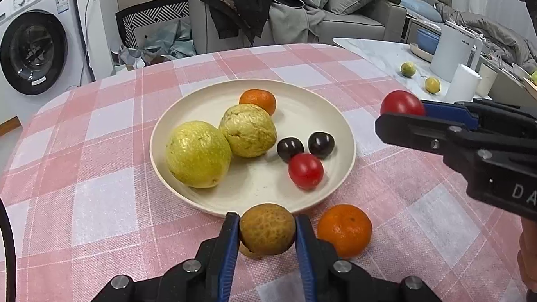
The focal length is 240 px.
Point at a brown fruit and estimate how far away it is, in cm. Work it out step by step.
Pixel: (268, 234)
Opposite edges: (239, 231), (296, 231)
Apparent size = 296 - 239 = 57 px
Real size ≈ 2.7 cm
Distance from the camera = focal length × real size / apparent size = 240 × 2.7 / 57 = 11.4 cm
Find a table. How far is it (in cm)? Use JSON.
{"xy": [98, 210], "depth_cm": 17.6}
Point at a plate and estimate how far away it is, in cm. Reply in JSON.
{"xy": [336, 124], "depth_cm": 24.7}
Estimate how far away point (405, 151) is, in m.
0.251
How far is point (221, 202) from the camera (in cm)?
19.0
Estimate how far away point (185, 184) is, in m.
0.181
